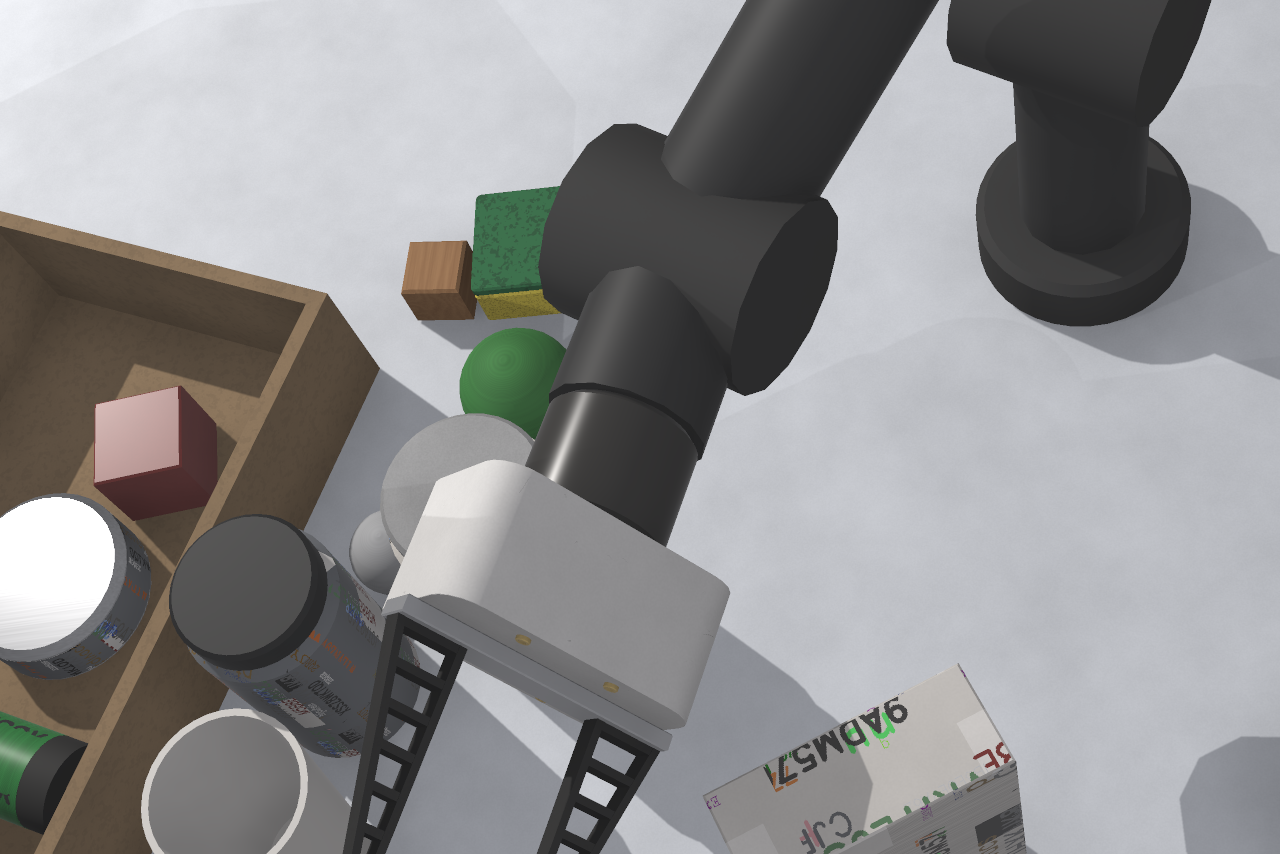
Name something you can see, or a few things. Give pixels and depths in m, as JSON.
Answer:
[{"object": "cube", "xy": [439, 281], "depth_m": 0.920}, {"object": "can", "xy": [68, 586], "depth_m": 0.878}]

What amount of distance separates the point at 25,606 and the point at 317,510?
14.1 centimetres

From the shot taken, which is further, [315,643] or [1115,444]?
[1115,444]

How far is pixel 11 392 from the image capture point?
3.209ft

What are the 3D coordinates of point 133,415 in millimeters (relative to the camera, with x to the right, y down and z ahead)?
(-242, -5, 902)

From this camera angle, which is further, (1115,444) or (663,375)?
(1115,444)

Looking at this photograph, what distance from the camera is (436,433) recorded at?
780 mm

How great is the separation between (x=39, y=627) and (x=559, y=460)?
374mm

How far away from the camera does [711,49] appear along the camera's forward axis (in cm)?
98.5

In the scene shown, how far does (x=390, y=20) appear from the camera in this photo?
104.0cm

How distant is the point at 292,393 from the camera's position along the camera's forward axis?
0.87m

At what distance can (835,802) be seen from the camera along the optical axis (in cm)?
59.9

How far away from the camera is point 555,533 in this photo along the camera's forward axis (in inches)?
22.91

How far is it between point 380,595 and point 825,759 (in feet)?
1.10

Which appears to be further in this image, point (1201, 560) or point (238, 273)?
point (238, 273)

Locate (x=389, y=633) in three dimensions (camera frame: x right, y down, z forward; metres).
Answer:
(-0.077, 0.063, 0.577)

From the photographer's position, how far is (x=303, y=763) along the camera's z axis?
741 mm

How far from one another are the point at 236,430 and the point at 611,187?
36.1 cm
